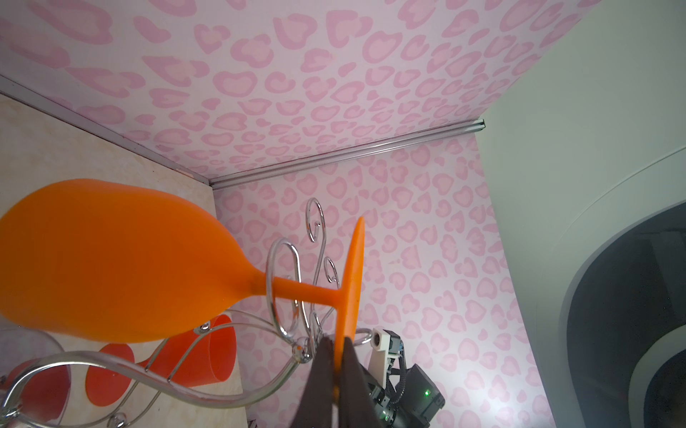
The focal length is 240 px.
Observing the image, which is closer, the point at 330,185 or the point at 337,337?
the point at 337,337

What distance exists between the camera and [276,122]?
0.57 metres

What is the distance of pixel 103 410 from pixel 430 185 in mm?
908

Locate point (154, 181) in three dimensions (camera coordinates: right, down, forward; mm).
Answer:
(-384, -66, 515)

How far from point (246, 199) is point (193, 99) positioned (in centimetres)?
43.5

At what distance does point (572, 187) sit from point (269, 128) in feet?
6.76

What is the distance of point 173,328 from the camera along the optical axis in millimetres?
97

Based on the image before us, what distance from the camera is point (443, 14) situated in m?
0.40

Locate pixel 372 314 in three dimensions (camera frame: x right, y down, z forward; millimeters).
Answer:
(129, 316, 809)

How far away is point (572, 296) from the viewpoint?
185.8 cm

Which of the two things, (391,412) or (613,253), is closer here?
(391,412)

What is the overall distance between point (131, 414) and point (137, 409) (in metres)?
0.01

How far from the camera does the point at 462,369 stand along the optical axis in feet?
2.60

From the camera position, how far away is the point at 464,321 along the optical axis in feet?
2.66

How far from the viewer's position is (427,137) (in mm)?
835

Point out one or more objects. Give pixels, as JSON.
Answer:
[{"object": "glass", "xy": [111, 259]}]

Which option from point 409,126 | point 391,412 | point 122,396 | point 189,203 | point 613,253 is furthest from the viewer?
point 613,253

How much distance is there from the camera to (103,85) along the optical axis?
35.6 centimetres
